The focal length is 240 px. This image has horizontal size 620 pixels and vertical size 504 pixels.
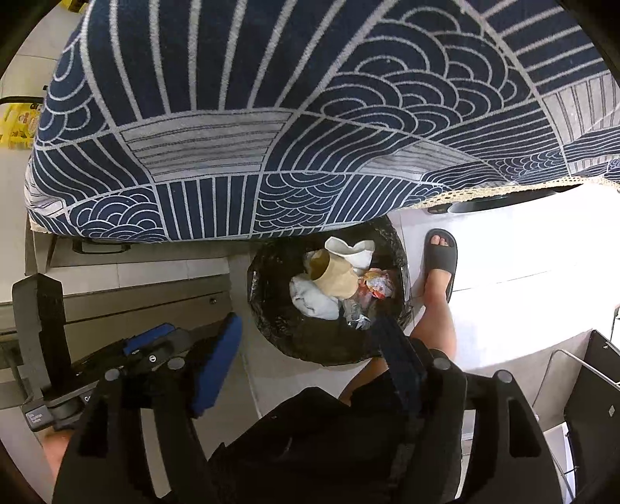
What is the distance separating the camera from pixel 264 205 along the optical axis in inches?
7.31

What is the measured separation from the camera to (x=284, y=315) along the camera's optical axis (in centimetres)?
40.9

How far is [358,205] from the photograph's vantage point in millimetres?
224

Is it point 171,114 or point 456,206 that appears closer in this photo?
point 171,114

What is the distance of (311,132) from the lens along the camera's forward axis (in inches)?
4.14

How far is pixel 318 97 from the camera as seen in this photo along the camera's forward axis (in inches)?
2.89

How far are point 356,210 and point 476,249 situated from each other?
68.8cm

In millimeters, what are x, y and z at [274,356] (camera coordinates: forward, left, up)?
(1012, 149, -454)

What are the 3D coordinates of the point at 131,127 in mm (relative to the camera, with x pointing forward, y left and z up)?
(61, 66, 49)

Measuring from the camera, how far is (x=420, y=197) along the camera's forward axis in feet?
0.751

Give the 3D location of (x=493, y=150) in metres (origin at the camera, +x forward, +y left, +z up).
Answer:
(0.110, -0.124, 0.071)

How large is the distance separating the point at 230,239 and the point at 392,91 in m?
0.183

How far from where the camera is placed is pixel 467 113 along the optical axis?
7.5 centimetres

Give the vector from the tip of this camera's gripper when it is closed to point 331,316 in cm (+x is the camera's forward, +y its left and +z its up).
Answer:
(27.4, -4.0, -6.7)

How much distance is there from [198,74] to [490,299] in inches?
36.79

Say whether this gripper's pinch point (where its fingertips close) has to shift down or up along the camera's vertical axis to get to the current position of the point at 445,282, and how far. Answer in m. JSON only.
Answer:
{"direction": "down", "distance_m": 0.048}

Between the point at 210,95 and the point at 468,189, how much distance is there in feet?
0.883

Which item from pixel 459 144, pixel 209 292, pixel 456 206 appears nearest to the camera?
pixel 459 144

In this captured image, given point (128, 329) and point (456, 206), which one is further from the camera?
point (128, 329)

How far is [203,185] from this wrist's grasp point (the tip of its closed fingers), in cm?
11.1

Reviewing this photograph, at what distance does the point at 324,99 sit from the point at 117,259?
776 mm

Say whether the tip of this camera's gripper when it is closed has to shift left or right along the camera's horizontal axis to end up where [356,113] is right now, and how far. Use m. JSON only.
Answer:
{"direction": "right", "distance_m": 0.020}

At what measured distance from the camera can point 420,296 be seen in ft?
2.492

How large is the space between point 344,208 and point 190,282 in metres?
0.823

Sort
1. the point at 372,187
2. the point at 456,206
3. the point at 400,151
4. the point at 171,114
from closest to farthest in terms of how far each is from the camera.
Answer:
the point at 171,114 → the point at 400,151 → the point at 372,187 → the point at 456,206

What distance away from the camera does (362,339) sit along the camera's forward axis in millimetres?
361

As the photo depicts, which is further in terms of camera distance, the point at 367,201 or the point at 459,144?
the point at 367,201
